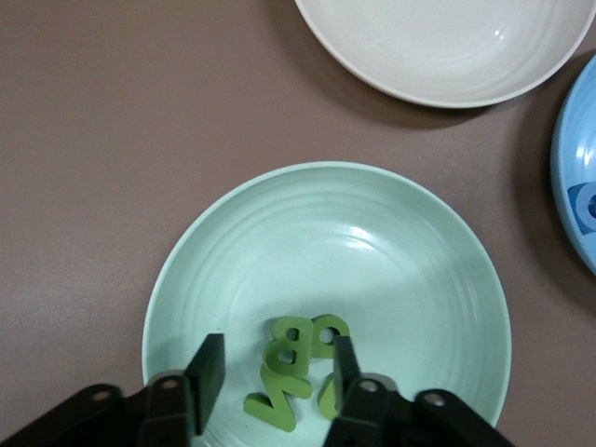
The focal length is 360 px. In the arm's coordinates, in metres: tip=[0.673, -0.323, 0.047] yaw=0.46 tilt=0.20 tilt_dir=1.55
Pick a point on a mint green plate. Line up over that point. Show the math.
Mint green plate: pixel (391, 242)
Spot straight below the gripper: (276, 344)
Error right in the picture ≈ 0.070 m
Error up in the picture ≈ 0.057 m
Picture right, in the arm's axes = (cos(yaw), sin(yaw)) = (cos(0.46), sin(0.46)) = (0.896, 0.444)
Picture up, in the arm's axes = (-sin(yaw), cos(yaw)) = (-0.444, 0.896)
Move = error right × picture right + error up × picture up = 0.070 × (0.896, 0.444) + 0.057 × (-0.444, 0.896) = (0.037, 0.082) m
Goal = tip + move = (0.673, -0.323) + (0.037, 0.082) = (0.710, -0.241) m
Length of the move = √(0.037² + 0.082²) = 0.090 m
Lined up to begin with (within 0.02 m)? 0.090 ≥ 0.02, so no
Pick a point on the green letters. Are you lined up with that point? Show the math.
Green letters: pixel (295, 365)
Spot straight below the gripper: (276, 344)
Error right in the picture ≈ 0.011 m
Error up in the picture ≈ -0.012 m
Picture right, in the arm's axes = (cos(yaw), sin(yaw)) = (cos(0.46), sin(0.46)) = (0.896, 0.444)
Picture up, in the arm's axes = (-sin(yaw), cos(yaw)) = (-0.444, 0.896)
Move = error right × picture right + error up × picture up = 0.011 × (0.896, 0.444) + (-0.012) × (-0.444, 0.896) = (0.015, -0.006) m
Goal = tip + move = (0.673, -0.323) + (0.015, -0.006) = (0.688, -0.329) m
Length of the move = √(0.015² + (-0.006)²) = 0.016 m
Lined up (within 0.02 m)? 0.016 < 0.02, so yes
